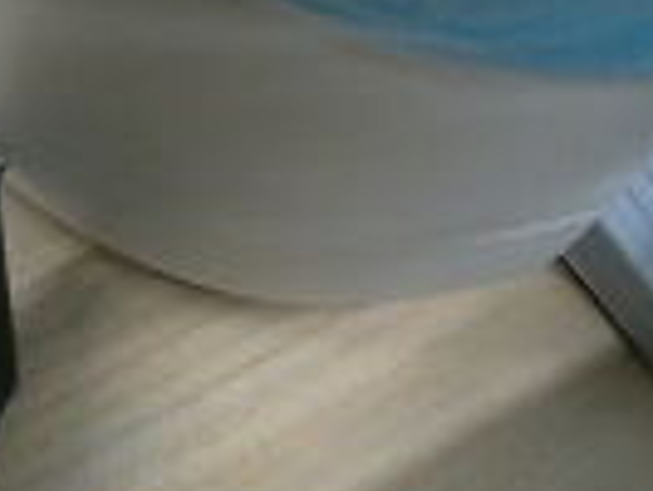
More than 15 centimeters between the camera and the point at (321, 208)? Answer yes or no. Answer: No
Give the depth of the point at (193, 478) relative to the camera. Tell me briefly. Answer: About 10.4 centimeters.
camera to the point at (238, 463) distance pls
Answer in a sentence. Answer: I'd say 10.5 centimeters.
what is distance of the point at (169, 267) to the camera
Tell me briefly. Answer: 10.4 centimeters or so.
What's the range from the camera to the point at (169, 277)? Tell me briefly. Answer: Estimated at 11.3 centimeters.
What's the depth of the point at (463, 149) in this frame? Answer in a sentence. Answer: Its depth is about 7.6 centimeters.
